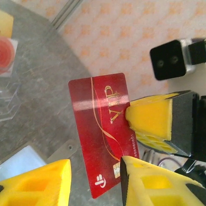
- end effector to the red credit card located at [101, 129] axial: 0.03 m
